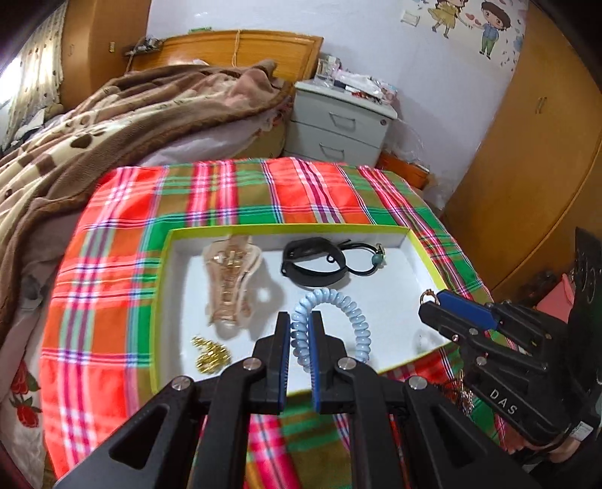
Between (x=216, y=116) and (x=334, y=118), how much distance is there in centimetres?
48.0

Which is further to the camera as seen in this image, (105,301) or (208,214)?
(208,214)

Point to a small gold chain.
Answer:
[211, 356]

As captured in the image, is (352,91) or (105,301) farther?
(352,91)

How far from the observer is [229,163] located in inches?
13.32

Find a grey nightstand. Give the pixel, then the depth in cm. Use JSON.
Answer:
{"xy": [339, 127], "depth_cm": 78.8}

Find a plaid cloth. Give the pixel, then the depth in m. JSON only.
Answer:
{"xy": [113, 270], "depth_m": 0.186}

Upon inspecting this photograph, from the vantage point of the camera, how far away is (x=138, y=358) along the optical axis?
0.472 ft

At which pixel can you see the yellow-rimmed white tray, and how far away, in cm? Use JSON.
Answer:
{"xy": [414, 263], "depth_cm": 26.7}

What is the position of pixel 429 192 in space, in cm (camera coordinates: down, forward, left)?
(-42.8, 127.5, -84.6)

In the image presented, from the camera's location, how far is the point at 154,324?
13.9cm

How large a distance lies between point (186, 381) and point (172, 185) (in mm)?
293

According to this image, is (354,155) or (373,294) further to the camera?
(354,155)

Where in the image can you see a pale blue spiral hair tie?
[331, 320]

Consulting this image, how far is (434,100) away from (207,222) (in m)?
1.36

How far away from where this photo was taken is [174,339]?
161 mm

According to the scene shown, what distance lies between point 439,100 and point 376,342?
4.521 ft

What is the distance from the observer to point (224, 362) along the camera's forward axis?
0.16 metres

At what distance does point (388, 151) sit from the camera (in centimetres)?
101.5

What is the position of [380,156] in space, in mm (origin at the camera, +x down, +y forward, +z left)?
(-506, 1017, -407)

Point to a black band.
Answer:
(312, 263)

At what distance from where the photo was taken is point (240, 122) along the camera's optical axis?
559 millimetres

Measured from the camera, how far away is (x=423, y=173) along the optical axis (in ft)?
3.40
